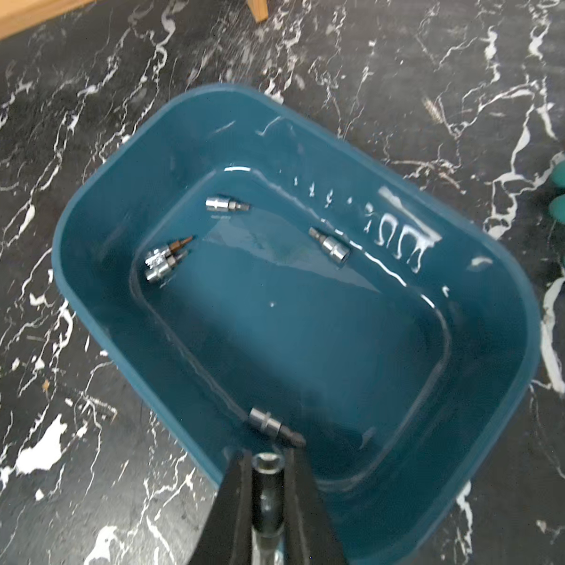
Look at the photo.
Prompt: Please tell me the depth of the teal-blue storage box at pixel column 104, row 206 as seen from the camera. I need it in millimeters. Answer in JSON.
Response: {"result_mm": 211}

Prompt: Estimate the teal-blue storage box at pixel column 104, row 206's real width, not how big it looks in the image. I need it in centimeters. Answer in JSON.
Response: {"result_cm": 16.7}

